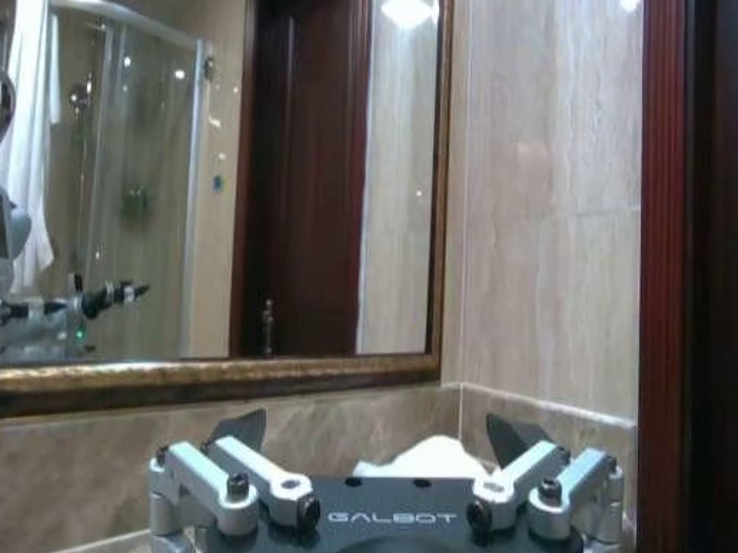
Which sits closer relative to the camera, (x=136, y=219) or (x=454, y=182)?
(x=136, y=219)

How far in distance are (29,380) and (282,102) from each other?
1561 millimetres

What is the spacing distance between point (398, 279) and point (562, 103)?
19.39 inches

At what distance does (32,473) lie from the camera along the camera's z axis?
52.2cm

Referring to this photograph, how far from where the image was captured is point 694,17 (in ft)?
2.60

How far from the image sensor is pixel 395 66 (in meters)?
1.28

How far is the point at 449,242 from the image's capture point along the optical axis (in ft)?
3.60

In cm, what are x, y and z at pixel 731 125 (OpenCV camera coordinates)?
(63.9, -20.1, 83.0)

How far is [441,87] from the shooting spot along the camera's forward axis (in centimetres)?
102.3

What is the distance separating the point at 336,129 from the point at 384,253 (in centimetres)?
53.0

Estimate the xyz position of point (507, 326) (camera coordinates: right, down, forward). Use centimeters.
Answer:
(29.9, 8.0, 100.9)

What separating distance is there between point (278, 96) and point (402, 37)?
84.2 cm

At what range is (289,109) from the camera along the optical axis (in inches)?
74.84

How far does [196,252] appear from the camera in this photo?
2202mm

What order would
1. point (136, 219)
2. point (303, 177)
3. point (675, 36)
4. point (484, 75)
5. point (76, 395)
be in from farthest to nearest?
point (303, 177), point (484, 75), point (136, 219), point (675, 36), point (76, 395)

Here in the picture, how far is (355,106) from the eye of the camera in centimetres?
154.1

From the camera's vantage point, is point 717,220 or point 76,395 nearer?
point 76,395
